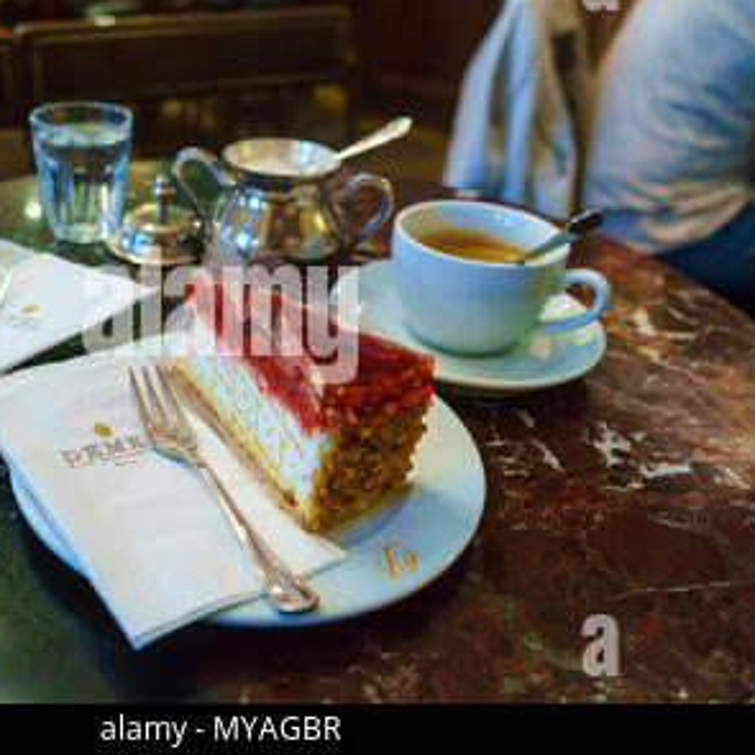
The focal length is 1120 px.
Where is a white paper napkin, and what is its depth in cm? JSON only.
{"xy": [134, 497], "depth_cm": 44.3}
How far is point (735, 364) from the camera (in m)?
0.60
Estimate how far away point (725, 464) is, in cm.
51.3
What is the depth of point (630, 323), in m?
0.63
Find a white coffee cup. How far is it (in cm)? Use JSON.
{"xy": [482, 285], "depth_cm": 54.4}
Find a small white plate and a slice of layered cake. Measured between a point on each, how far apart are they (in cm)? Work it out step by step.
Small white plate: at (372, 536), depth: about 43.4 cm
Slice of layered cake: at (305, 397), depth: about 43.6 cm
Gap in the image plane: about 5.9 cm
Depth gap = 43.6 - 43.4 = 0.2 cm
Total distance = sqrt(gap in the image plane^2 + depth gap^2) = sqrt(5.9^2 + 0.2^2) = 5.9 cm
